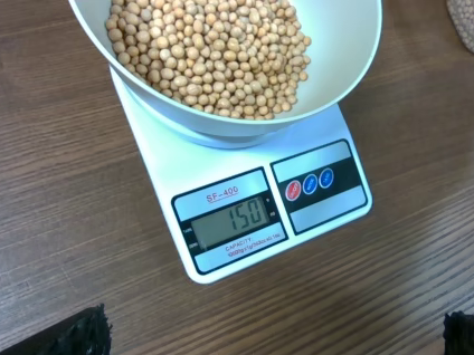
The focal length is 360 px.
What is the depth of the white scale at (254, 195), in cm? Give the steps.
True size ~ 14.9 cm
Opposite edges: (153, 180), (339, 109)
Size in pixels = sqrt((339 - 153)**2 + (180 - 109)**2) = 199 px
Depth = focal length * true size / size in pixels = 360 * 14.9 / 199 = 27.0 cm
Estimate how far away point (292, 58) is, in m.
0.254
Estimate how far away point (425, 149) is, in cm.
33.4
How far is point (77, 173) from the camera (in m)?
0.240
